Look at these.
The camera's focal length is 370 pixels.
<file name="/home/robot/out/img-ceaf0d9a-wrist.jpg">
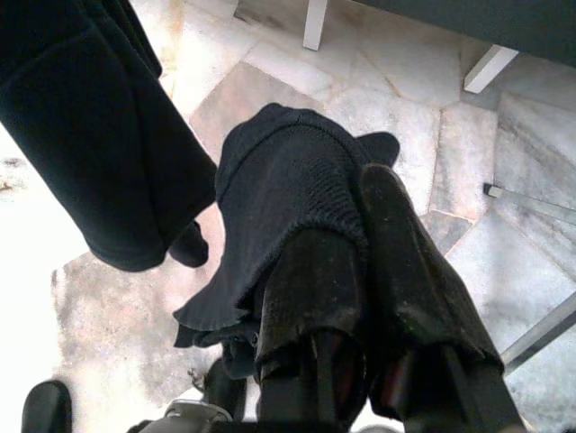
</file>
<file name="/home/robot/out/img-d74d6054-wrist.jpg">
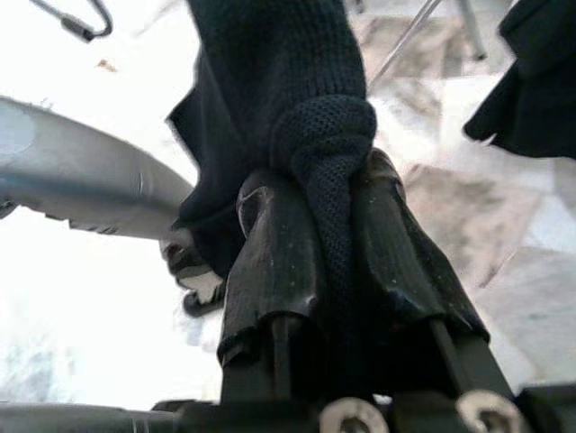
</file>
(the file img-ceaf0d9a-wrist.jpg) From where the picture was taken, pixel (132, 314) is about 25.4 in away.
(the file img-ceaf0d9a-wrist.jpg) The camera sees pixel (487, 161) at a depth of 31.6 in.
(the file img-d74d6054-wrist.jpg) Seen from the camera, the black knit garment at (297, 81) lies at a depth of 2.7 in.
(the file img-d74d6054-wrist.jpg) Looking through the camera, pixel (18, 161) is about 9.6 in away.
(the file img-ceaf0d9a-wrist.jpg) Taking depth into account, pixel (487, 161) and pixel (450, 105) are 6.0 in apart.
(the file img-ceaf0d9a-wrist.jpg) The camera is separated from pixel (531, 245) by 29.5 in.
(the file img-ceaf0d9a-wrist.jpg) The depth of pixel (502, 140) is 32.3 in.
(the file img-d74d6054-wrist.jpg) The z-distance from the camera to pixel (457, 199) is 37.0 in.
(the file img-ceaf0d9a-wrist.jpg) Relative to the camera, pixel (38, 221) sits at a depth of 26.8 in.
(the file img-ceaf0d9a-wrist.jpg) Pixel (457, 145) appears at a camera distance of 31.8 in.
